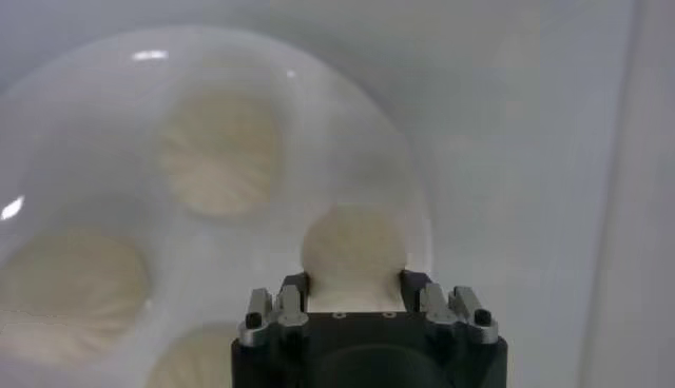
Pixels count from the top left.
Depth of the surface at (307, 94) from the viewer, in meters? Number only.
0.243
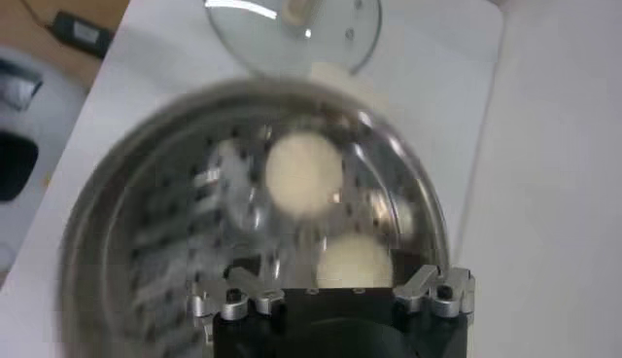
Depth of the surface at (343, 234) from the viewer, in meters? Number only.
0.319
